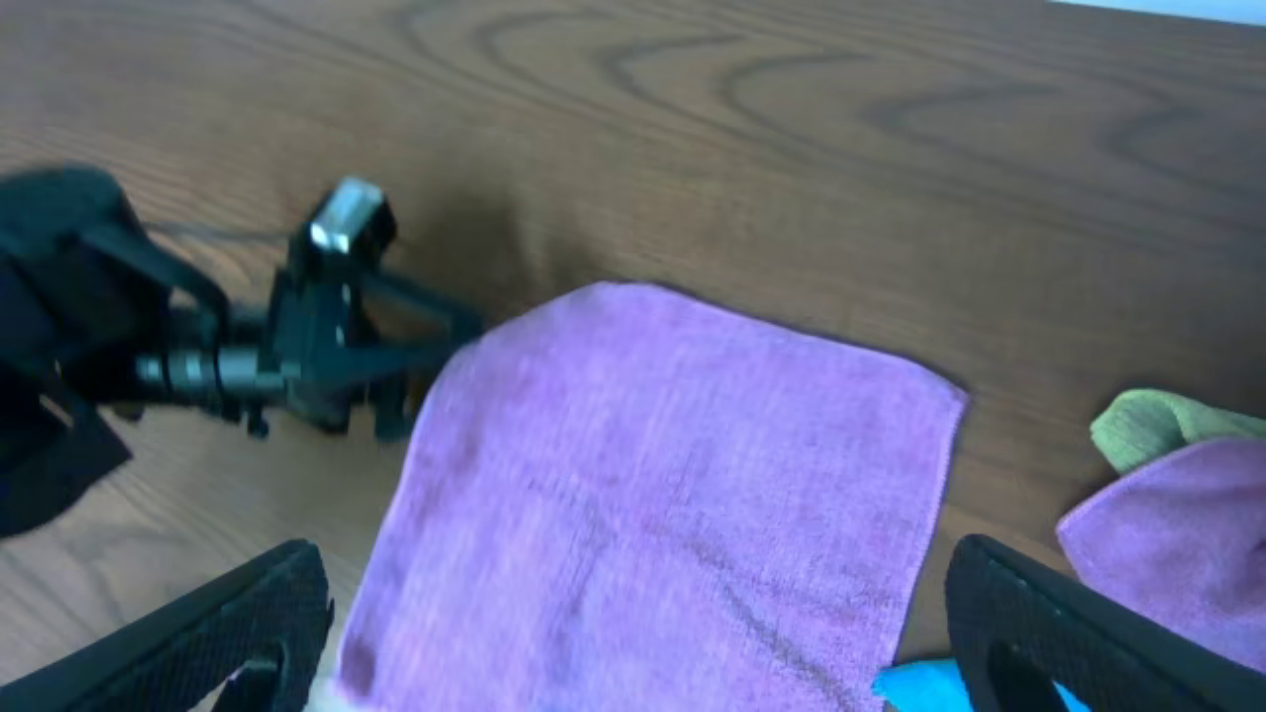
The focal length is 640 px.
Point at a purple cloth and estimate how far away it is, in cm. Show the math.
Pixel: (657, 533)
Opposite edges: (406, 466), (905, 611)
Size in the image = √((905 - 406)² + (611 - 466)²) = 520 px
Physical size ≈ 30.3 cm
Depth = focal length × physical size / size in the image = 640 × 30.3 / 520 = 37.3 cm
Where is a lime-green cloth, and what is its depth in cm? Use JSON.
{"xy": [1154, 422], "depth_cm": 31.6}
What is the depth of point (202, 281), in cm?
30.9
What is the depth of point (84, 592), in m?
0.44
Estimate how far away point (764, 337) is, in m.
0.39
